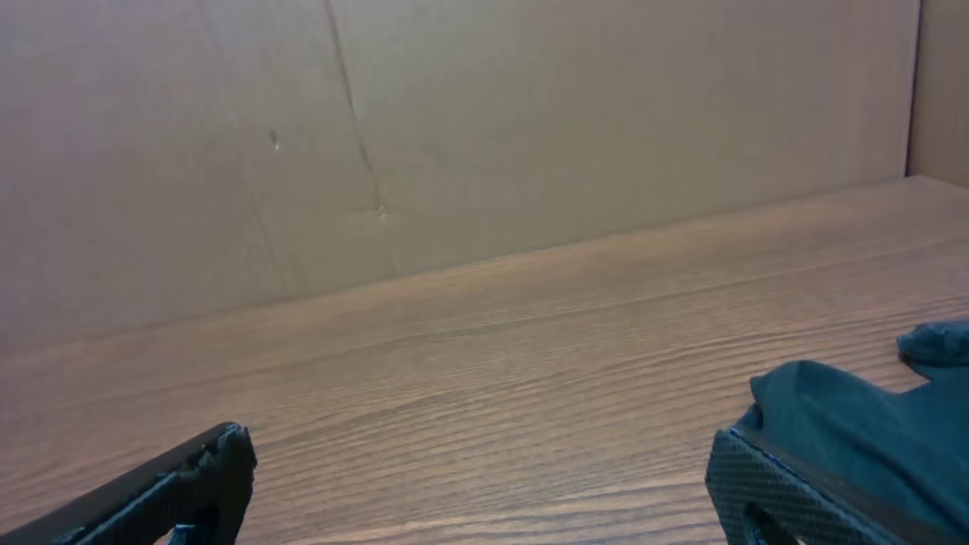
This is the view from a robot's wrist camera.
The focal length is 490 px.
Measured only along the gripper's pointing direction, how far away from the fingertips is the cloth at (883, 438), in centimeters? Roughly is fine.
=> Estimated 13 cm.
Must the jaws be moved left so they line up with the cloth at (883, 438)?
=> No
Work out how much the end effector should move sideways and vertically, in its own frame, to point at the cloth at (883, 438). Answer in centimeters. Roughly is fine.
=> Move the gripper 21 cm to the right and 12 cm down.
